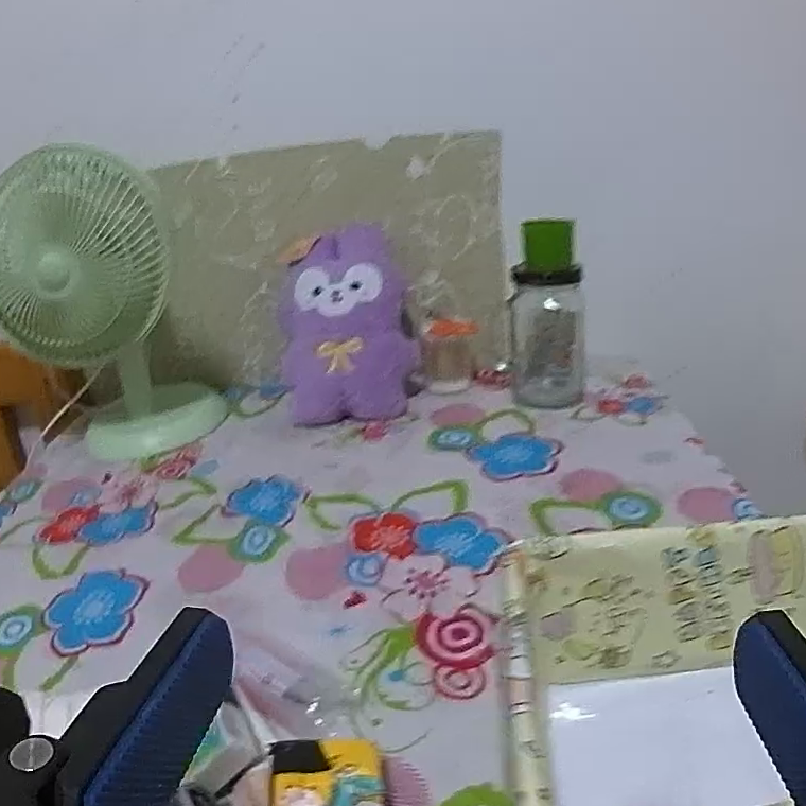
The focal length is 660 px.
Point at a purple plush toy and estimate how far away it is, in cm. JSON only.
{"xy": [348, 362], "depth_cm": 63.5}
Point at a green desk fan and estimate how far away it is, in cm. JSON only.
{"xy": [71, 242], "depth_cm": 47.2}
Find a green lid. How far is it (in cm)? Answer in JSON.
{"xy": [548, 242], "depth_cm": 60.5}
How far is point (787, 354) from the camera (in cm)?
80.9
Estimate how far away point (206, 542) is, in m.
0.463
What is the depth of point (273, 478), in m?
0.552
